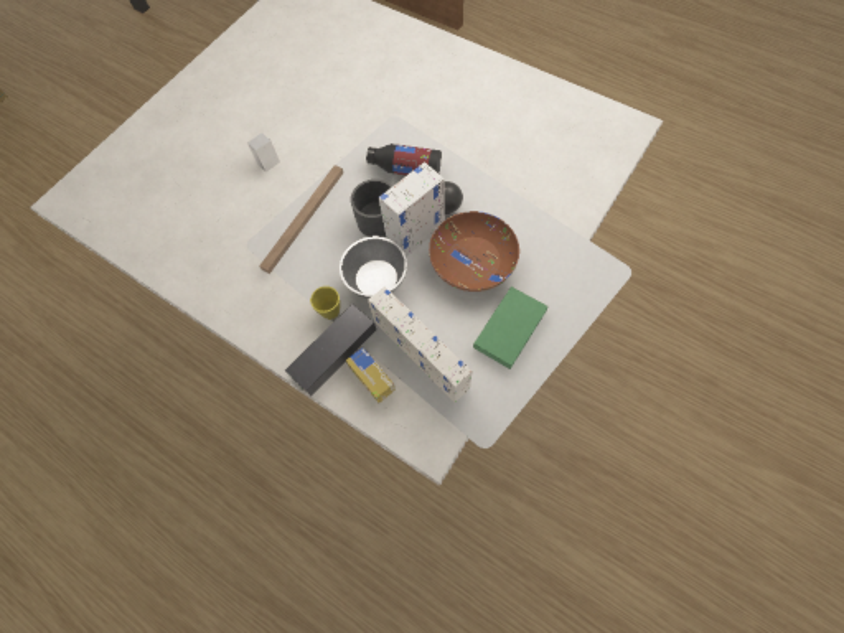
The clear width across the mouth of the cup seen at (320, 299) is 1.6 inches.
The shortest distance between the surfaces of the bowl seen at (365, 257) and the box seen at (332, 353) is 0.6 inches.
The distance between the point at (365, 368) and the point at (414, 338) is 3.8 inches.
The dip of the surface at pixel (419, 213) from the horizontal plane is 90 deg.
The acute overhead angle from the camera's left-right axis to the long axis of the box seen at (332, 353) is 48 deg.
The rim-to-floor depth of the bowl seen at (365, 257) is 1.7 inches.
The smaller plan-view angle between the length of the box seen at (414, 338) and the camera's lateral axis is 47 deg.
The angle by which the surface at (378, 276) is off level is 0 deg.
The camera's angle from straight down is 24 deg.
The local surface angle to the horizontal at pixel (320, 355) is 0 deg.
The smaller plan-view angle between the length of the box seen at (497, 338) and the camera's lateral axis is 57 deg.
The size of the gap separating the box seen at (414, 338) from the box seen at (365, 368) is 1.8 inches.
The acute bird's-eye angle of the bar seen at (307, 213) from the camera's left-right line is 61 deg.
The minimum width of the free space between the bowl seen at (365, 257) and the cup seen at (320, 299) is 0.6 inches.
